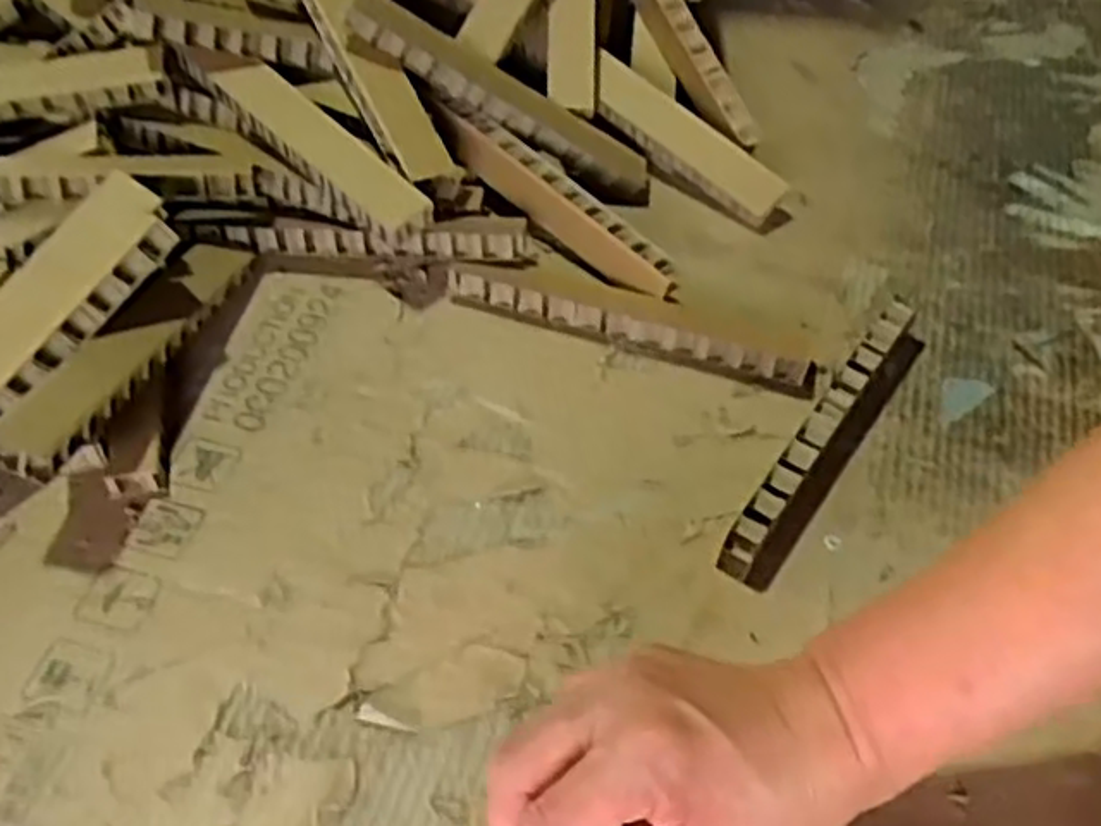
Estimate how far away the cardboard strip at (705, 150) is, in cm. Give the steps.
Edge pixels: (597, 83), (774, 209)
Real size ≈ 13.3 cm
Size in the image = √((774 - 597)² + (209 - 83)²) = 217 px
Focal length ≈ 1070 px
Distance = focal length × real size / size in the image = 1070 × 13.3 / 217 = 65.6 cm
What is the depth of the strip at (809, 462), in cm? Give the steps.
Edge pixels: (912, 306), (736, 578)
Real size ≈ 16.2 cm
Size in the image = √((912 - 736)² + (578 - 306)²) = 324 px
Distance = focal length × real size / size in the image = 1070 × 16.2 / 324 = 53.5 cm
